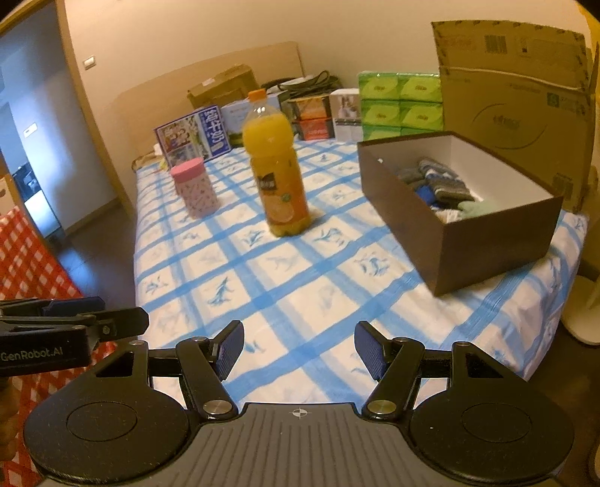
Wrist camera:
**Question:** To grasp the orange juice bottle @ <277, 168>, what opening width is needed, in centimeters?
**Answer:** 8.3 cm

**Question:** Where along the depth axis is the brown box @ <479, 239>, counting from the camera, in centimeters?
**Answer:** It's 29.6 cm away.

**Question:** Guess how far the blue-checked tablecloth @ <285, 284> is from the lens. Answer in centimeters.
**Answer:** It's roughly 43.7 cm from the lens.

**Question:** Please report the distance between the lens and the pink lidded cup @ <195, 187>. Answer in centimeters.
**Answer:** Somewhere near 64.0 cm.

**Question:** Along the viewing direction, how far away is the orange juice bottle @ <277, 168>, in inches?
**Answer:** 18.3 in from the camera.

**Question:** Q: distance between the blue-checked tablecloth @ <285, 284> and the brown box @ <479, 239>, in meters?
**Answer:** I'd say 0.290 m.

